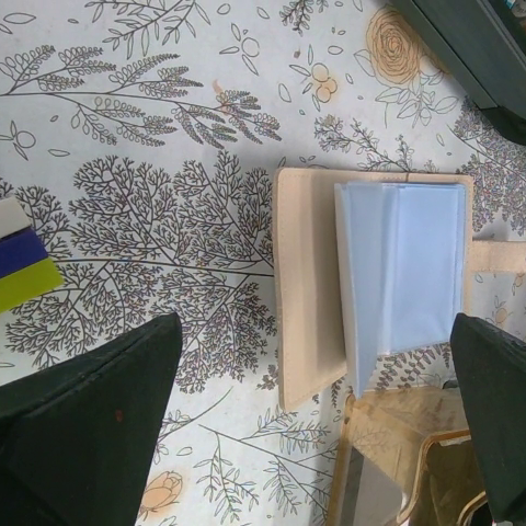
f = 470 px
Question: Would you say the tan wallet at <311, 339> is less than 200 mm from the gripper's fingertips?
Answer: Yes.

